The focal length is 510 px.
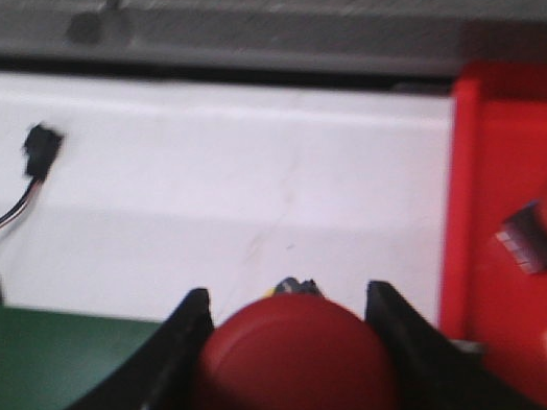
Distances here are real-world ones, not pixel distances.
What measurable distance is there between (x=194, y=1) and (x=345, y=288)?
0.198 m

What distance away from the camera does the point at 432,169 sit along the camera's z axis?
1.131ft

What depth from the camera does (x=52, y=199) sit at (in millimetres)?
381

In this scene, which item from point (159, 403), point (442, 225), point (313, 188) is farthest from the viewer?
point (313, 188)

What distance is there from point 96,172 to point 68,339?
0.479 ft

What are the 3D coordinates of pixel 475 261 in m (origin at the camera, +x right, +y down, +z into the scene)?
(0.125, 0.035, 0.319)

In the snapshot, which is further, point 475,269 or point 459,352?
point 475,269

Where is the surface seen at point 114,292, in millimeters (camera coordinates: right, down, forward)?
(-106, 58, 349)

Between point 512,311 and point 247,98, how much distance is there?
0.228 metres

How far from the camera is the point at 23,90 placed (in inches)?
16.40

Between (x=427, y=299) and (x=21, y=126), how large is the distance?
32.6 cm

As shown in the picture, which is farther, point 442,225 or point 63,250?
point 63,250

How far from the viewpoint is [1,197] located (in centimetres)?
38.7

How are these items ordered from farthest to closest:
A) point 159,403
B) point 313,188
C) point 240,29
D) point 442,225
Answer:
point 313,188
point 442,225
point 240,29
point 159,403

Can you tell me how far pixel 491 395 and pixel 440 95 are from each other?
1.050ft

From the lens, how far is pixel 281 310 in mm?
88

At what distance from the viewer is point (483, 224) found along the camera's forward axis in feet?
1.070

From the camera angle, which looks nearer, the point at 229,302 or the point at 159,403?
the point at 159,403

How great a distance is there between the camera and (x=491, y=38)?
0.284 m

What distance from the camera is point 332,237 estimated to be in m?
0.341

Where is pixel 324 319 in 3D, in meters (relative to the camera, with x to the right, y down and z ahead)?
(0.008, 0.019, 0.087)

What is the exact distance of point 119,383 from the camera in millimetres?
78

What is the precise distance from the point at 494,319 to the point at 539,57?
0.155m
